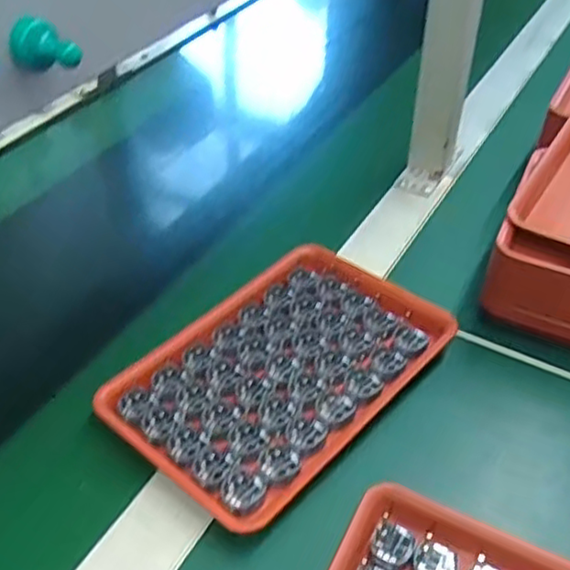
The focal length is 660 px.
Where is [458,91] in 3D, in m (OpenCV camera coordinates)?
(0.162, -0.181, 0.632)

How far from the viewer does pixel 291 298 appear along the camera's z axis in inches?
21.41

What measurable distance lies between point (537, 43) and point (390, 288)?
57.5 centimetres

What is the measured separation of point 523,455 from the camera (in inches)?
17.56

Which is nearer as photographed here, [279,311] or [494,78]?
[279,311]

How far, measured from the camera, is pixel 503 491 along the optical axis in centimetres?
43.3

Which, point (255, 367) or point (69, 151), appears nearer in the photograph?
point (255, 367)

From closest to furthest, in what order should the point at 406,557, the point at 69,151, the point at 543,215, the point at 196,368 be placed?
the point at 406,557
the point at 196,368
the point at 543,215
the point at 69,151

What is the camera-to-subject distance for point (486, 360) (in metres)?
0.511

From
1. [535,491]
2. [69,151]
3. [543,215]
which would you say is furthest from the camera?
[69,151]

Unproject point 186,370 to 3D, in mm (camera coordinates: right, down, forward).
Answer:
(-72, 63, 486)

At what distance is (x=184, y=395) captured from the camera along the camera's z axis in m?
0.469

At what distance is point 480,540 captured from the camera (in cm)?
39.0

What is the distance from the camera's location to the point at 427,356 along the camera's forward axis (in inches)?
19.45

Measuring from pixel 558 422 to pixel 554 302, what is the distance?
0.284 feet

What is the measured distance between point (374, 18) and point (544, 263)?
46.21 inches

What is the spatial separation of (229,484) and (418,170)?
1.324 feet

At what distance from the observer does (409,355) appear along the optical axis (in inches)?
19.43

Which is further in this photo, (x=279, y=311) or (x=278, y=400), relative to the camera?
(x=279, y=311)

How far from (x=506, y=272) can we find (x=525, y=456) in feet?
0.438

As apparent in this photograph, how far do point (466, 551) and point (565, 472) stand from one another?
0.316 ft

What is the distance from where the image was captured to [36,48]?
24.9 centimetres

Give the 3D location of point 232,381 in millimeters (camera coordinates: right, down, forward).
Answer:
(-38, 70, 479)
